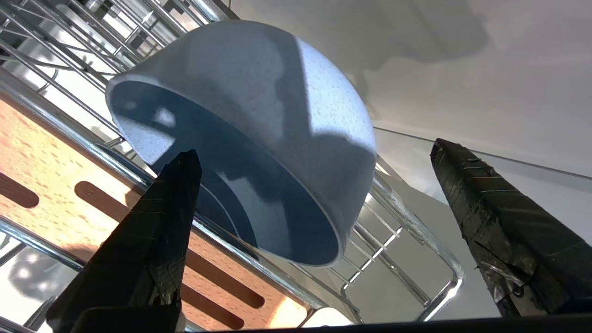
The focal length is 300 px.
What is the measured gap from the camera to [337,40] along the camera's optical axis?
0.293 meters

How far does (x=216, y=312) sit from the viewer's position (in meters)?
0.181

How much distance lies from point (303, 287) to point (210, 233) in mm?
72

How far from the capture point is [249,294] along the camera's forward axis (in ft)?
0.609

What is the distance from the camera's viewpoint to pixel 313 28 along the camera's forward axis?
30.7cm

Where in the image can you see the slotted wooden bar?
[41,175]

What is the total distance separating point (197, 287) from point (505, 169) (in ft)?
0.915

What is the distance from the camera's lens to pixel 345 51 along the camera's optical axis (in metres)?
0.301

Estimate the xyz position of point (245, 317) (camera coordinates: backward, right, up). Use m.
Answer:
(-0.190, -0.031, -0.093)

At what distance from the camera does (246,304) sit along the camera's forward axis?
0.187m

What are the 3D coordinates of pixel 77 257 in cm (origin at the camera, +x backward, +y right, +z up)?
(-15.8, -11.5, -4.5)

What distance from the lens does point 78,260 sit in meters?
0.159

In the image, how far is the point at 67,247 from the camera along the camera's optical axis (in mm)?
156
